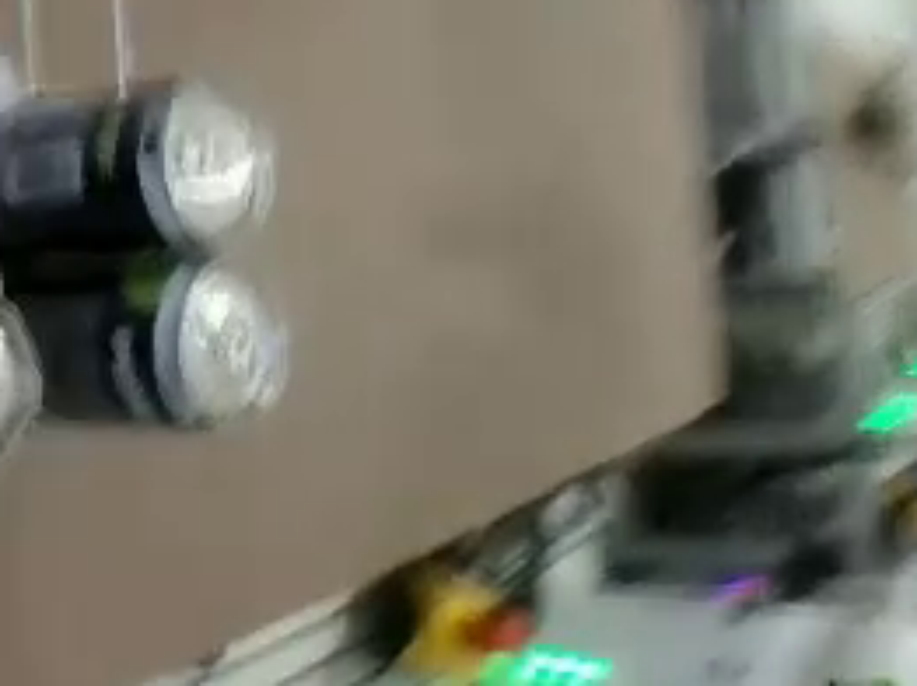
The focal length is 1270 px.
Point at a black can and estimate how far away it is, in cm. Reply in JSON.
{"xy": [169, 341], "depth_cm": 37.7}
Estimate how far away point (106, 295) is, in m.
0.390
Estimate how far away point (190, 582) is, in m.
0.586
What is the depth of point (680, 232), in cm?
117.9
